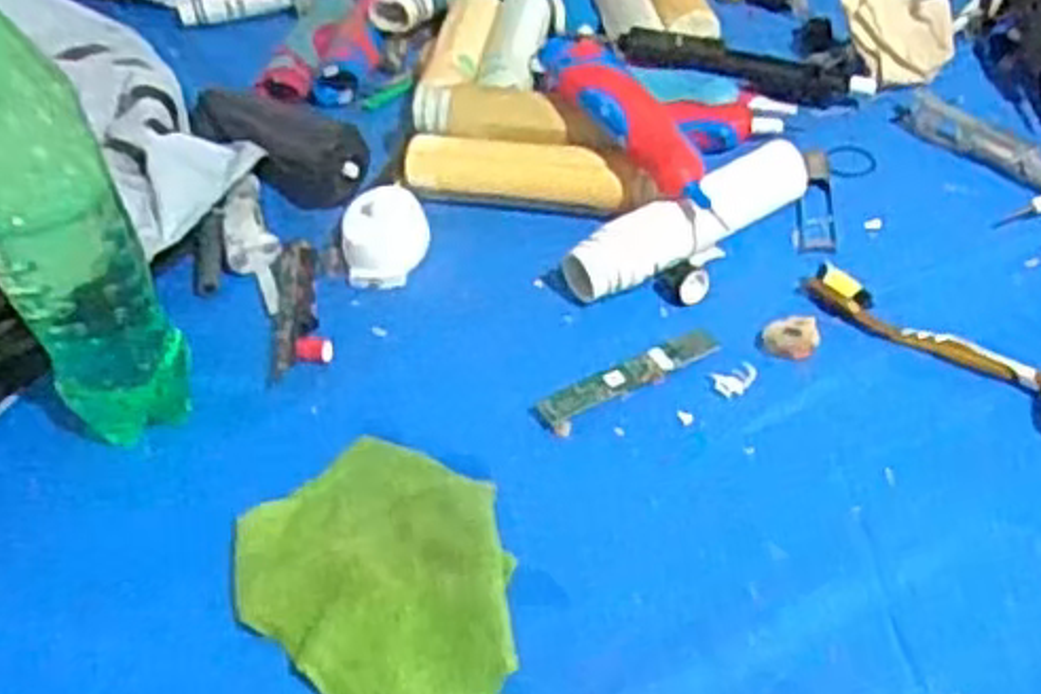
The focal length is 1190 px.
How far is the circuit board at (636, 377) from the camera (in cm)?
56.5
